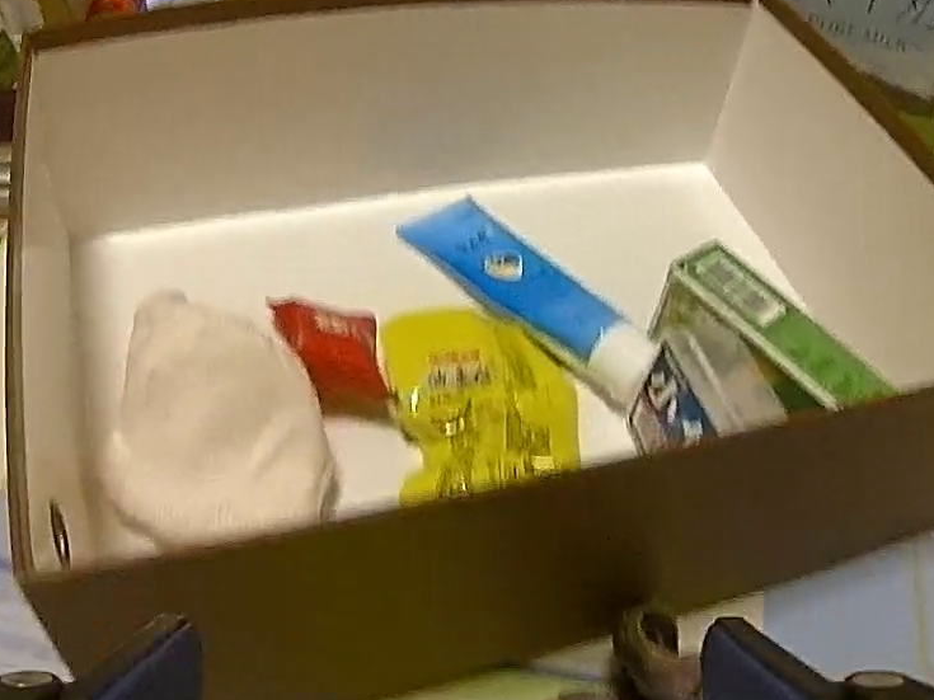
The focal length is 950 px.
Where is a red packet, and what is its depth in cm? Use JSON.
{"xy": [334, 343], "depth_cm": 34.1}
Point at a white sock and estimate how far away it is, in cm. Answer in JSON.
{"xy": [214, 419], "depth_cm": 29.0}
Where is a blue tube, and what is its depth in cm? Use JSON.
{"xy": [519, 286], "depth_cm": 38.9}
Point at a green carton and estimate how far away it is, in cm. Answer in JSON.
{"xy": [773, 343], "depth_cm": 32.5}
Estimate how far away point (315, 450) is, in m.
0.303
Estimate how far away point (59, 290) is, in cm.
33.3
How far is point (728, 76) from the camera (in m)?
0.428
